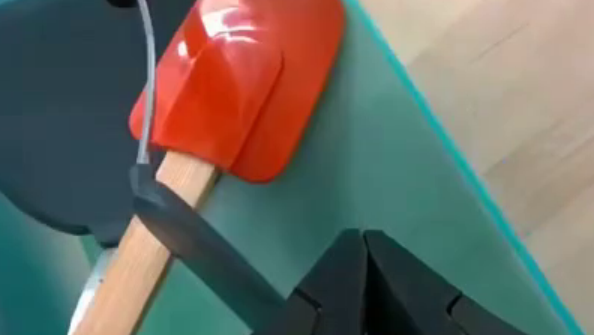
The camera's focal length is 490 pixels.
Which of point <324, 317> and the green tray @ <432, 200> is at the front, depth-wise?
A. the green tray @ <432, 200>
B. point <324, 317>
B.
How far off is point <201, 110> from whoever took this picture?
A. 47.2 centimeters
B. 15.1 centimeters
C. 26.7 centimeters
B.
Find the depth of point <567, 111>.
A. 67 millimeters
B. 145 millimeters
B.
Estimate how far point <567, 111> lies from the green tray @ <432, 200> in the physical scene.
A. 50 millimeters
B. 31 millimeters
A.
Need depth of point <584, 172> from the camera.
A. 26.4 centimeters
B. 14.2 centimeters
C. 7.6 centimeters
B.
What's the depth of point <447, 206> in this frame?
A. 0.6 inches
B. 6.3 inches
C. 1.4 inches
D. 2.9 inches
B.
